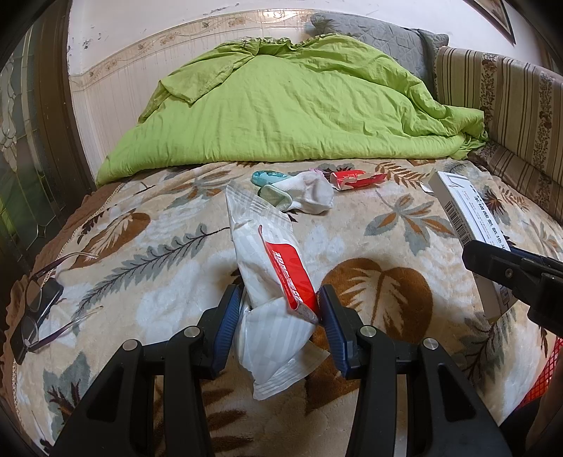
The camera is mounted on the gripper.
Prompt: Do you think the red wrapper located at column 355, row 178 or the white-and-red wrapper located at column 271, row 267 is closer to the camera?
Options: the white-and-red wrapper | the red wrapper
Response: the white-and-red wrapper

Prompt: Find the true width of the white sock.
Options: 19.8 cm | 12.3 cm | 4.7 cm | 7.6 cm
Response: 4.7 cm

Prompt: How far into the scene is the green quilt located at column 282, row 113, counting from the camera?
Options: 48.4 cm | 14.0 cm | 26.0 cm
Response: 48.4 cm

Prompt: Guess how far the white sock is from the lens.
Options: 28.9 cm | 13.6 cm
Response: 28.9 cm

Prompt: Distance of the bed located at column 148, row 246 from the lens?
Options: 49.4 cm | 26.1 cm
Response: 26.1 cm

